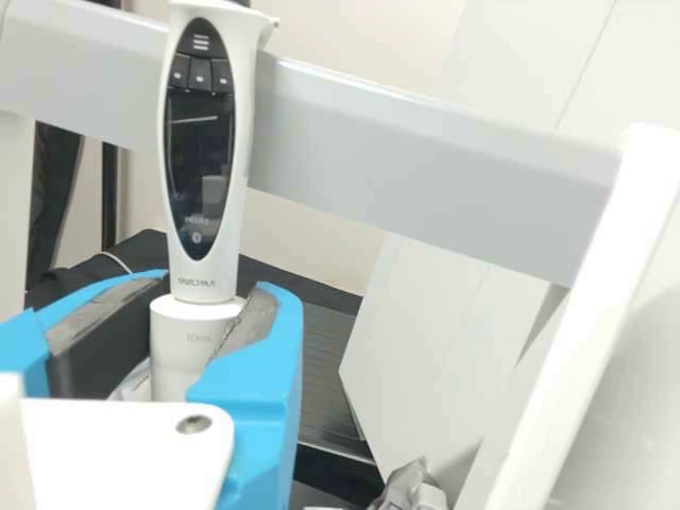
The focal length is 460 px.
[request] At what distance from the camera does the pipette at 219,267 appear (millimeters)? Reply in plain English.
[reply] In this image, the depth of the pipette at 219,267 is roughly 126 millimeters.
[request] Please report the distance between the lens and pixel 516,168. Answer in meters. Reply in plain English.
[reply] From the lens, pixel 516,168 is about 0.165 meters away.
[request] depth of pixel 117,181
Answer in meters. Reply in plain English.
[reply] From where the picture was taken, pixel 117,181 is about 1.294 meters away.
